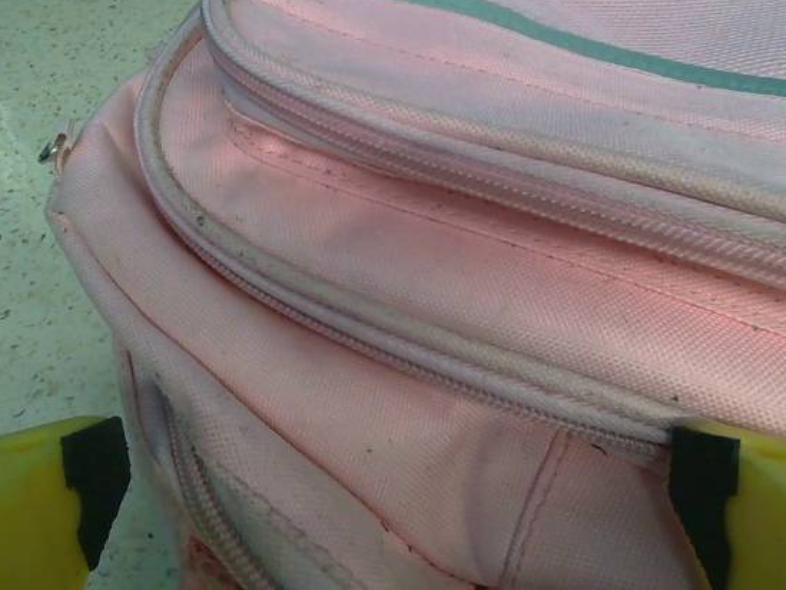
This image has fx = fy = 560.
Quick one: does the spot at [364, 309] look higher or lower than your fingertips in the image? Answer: Higher.
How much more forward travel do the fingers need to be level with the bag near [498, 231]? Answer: Approx. 1 in.
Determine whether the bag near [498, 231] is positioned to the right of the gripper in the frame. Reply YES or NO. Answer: YES.
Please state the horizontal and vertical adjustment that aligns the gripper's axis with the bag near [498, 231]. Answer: 1 in right and 1 in up.
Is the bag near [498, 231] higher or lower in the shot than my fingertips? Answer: Higher.
